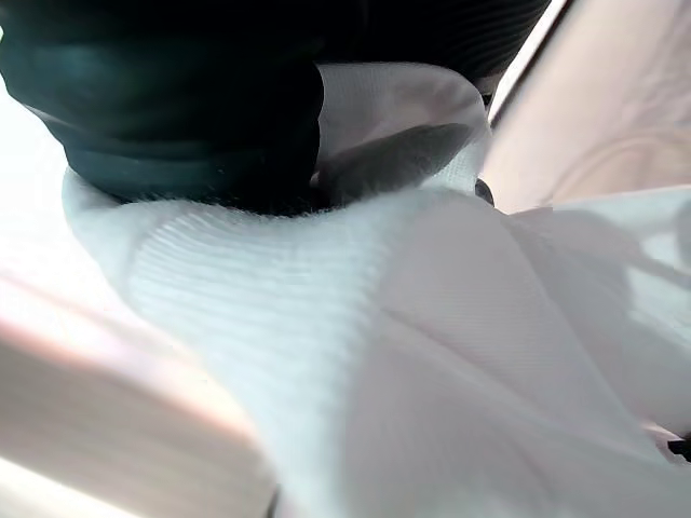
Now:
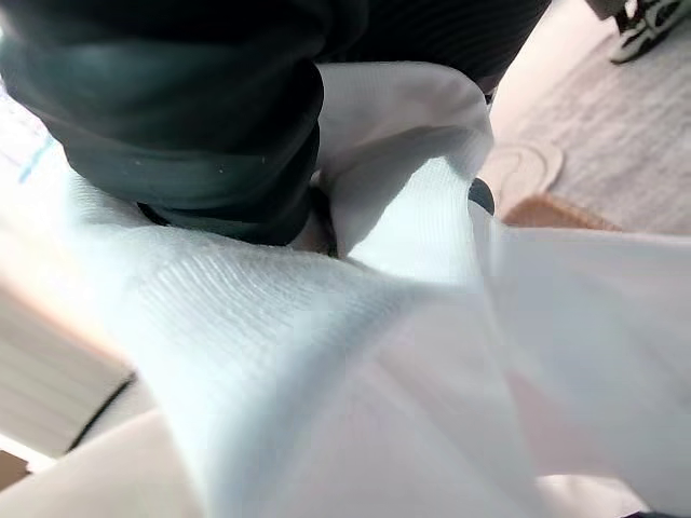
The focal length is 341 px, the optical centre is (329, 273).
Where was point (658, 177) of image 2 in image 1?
out of view
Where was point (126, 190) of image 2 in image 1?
on the gripper
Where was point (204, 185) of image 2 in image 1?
on the gripper
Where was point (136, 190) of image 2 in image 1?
on the gripper
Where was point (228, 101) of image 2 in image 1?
on the gripper
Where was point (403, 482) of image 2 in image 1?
out of view
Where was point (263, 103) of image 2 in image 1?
on the gripper
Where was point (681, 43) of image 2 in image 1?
out of view
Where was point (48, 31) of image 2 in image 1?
on the gripper
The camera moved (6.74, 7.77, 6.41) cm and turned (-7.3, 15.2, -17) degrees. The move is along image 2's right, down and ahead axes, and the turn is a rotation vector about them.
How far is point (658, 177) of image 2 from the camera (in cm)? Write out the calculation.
In image 1: out of view, so can't triangulate
Depth ≈ 67.3 cm
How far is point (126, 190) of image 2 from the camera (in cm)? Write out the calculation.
In image 1: it moves with the camera, so can't triangulate
Depth ≈ 6.6 cm
